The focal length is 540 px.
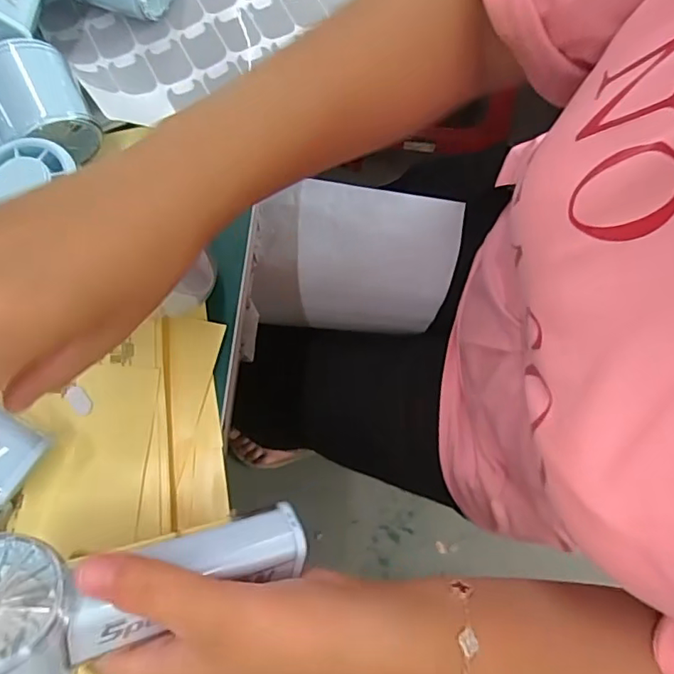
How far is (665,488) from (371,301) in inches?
12.86

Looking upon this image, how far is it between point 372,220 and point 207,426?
247 millimetres

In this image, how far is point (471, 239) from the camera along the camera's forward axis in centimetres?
48.6

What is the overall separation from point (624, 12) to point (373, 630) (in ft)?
0.939

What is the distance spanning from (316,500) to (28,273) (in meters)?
0.896

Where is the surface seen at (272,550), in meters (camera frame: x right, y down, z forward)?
(-0.030, 0.096, 0.250)

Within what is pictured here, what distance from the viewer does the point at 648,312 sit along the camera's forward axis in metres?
0.212

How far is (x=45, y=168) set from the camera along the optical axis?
0.931ft

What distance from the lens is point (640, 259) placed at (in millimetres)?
212

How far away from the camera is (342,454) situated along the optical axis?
0.561m

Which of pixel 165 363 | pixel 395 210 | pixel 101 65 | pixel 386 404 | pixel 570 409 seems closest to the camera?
pixel 570 409

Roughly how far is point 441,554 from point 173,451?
0.807 meters

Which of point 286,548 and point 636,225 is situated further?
point 286,548

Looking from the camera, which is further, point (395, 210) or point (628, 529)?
point (395, 210)

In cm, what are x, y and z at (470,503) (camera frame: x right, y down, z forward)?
(11.7, 14.5, 48.5)

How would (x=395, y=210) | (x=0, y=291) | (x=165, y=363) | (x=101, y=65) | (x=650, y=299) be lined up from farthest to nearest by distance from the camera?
(x=395, y=210), (x=101, y=65), (x=165, y=363), (x=650, y=299), (x=0, y=291)

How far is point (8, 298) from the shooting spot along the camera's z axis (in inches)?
6.63

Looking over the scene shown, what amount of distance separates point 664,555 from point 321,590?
0.446ft

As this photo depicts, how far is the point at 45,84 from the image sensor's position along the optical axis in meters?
0.299

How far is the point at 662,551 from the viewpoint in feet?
0.691

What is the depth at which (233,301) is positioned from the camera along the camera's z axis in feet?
1.068

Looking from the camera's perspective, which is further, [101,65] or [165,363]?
[101,65]

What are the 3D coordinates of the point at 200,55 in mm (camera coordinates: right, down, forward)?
(-95, -195, 362)
